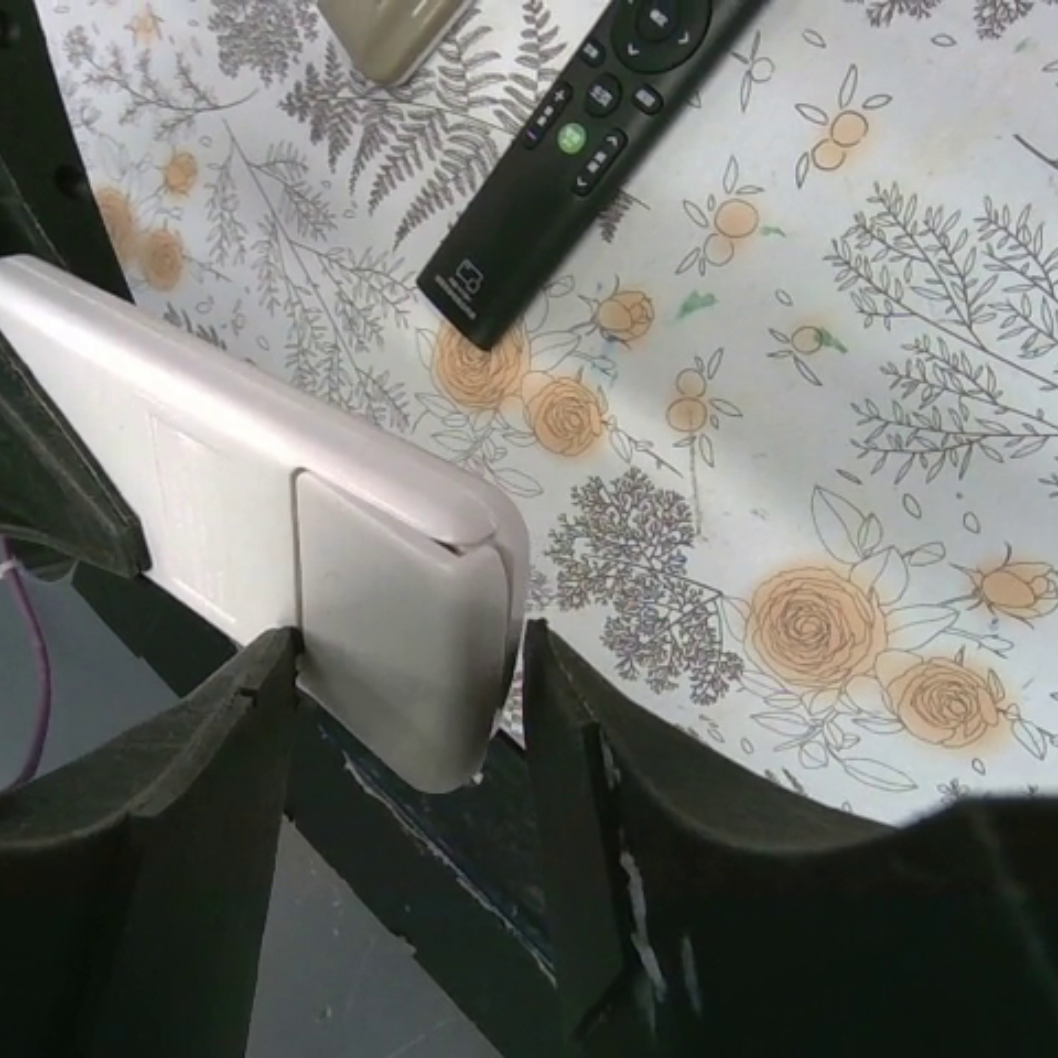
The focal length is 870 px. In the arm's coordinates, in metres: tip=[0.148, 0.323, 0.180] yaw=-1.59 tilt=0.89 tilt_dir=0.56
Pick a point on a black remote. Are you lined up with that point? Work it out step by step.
Black remote: at (649, 54)
Going straight down, the gripper lands at: (409, 650)
Offset right in the image: about -0.017 m, after correcting for the viewing angle (in raw pixels, the point is right of the landing spot)
Offset up in the image: about 0.144 m
Image right, in the arm's axes = (cos(yaw), sin(yaw)) = (cos(-1.59), sin(-1.59)) = (-0.019, -1.000)
Image up, in the arm's axes = (-sin(yaw), cos(yaw)) = (1.000, -0.019)
Move = offset right * image right + offset up * image up = -0.017 * (-0.019, -1.000) + 0.144 * (1.000, -0.019) = (0.144, 0.014) m
Goal = tip + move = (0.148, 0.323) + (0.144, 0.014) = (0.292, 0.337) m
Distance to move = sqrt(0.144^2 + 0.014^2) = 0.145 m
Lined up (within 0.02 m)? 0.145 >= 0.02, so no
